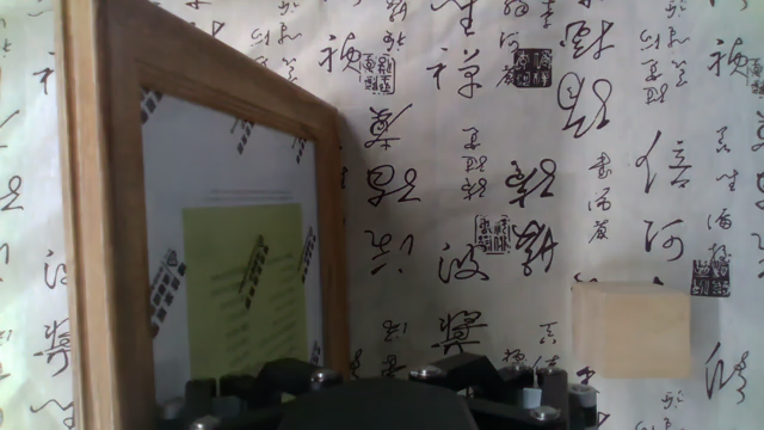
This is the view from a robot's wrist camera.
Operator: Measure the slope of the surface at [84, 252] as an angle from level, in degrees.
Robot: 6 deg
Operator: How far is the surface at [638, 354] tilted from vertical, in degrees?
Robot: 89 deg
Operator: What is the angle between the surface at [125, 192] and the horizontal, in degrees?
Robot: 60 deg
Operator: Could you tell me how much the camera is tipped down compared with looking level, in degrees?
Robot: 90 deg
